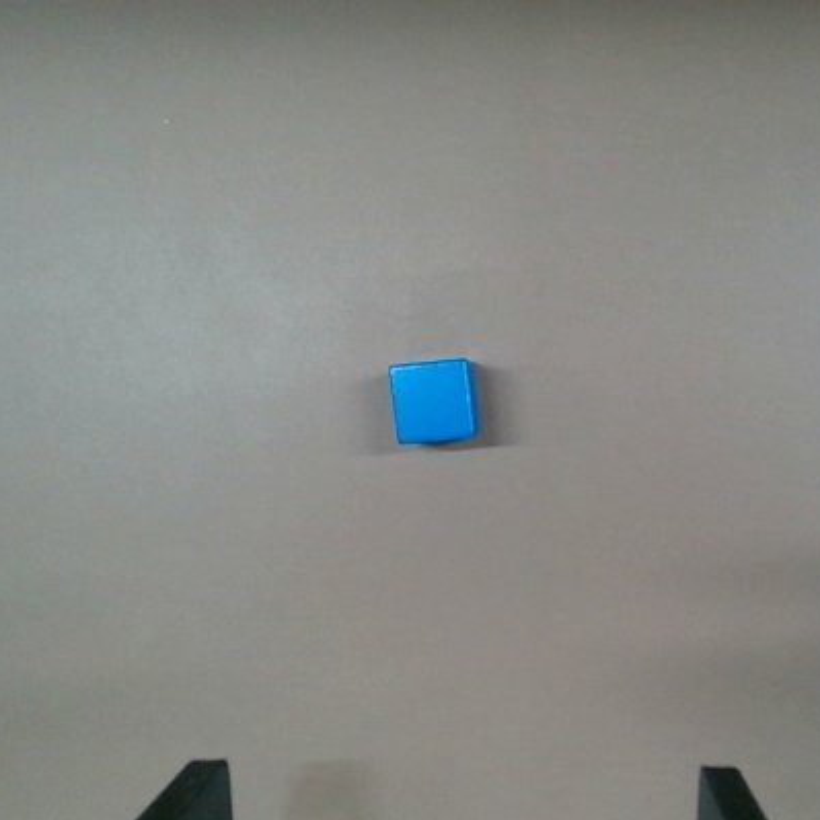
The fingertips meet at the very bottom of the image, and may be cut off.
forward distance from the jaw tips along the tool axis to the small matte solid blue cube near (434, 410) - 34.9 cm
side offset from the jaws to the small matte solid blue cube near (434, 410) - left by 4.3 cm
